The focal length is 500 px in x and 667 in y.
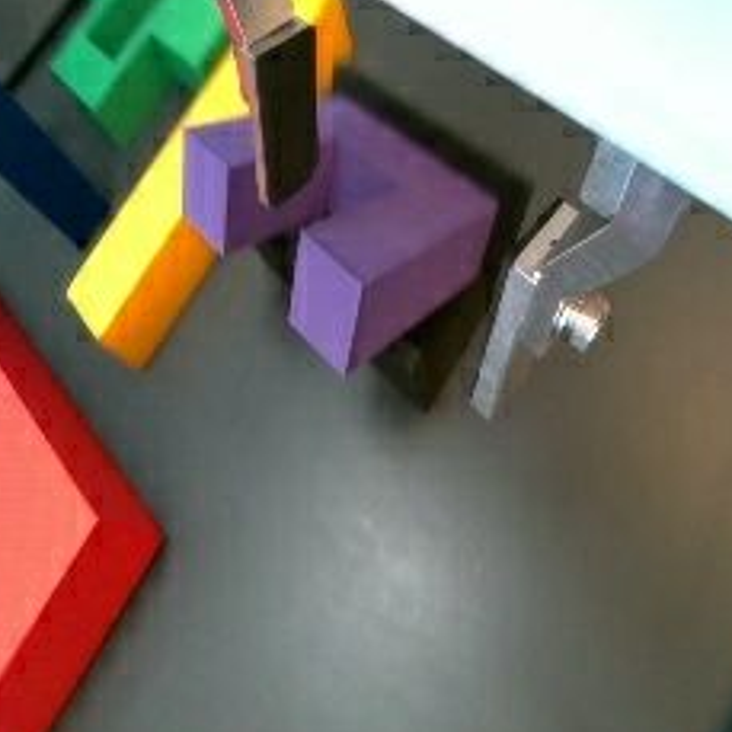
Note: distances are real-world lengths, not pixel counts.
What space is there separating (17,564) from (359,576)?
0.151m

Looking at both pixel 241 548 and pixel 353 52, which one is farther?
pixel 353 52

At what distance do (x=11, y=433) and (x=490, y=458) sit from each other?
0.745 ft

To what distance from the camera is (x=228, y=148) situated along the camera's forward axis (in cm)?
19.9

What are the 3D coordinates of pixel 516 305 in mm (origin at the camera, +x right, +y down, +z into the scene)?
(33, -10, 113)

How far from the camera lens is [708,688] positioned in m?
0.191

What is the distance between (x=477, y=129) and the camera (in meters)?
0.282

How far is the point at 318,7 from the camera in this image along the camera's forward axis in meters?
0.283

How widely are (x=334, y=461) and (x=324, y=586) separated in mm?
45

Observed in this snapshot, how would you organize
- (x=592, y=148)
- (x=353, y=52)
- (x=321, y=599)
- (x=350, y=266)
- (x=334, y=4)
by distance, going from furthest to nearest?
(x=353, y=52) > (x=334, y=4) > (x=592, y=148) > (x=321, y=599) > (x=350, y=266)

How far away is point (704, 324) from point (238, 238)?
0.208 meters

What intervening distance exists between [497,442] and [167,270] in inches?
7.37

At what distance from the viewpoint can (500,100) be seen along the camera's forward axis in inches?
11.17

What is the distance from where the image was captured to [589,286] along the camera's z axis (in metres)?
0.104

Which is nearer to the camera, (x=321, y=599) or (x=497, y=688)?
(x=497, y=688)

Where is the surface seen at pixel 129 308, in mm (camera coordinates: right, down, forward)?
(-127, -23, 264)

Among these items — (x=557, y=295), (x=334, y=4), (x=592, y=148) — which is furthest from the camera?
(x=334, y=4)

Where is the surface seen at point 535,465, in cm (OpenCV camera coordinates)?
(7.6, 3.3, 22.7)

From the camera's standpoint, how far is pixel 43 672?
22.1cm

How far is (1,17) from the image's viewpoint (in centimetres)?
37.9

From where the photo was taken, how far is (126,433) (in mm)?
281
